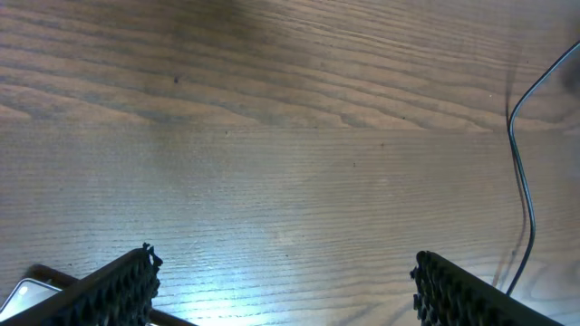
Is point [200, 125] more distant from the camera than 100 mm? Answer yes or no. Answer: Yes.
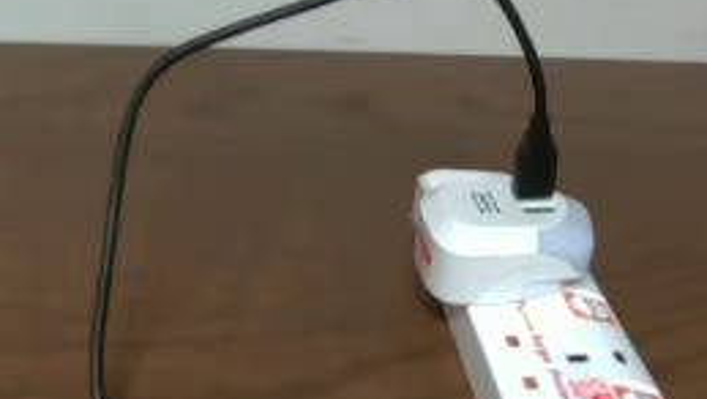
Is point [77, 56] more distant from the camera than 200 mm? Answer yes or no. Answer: Yes.
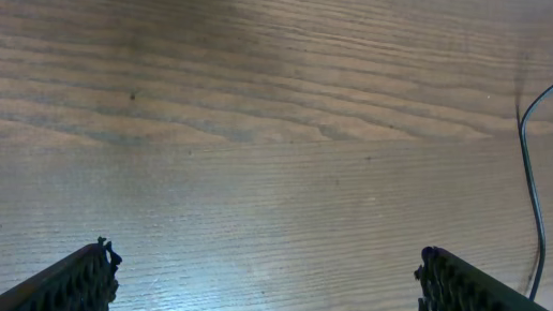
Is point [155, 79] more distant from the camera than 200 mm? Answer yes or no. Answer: Yes.
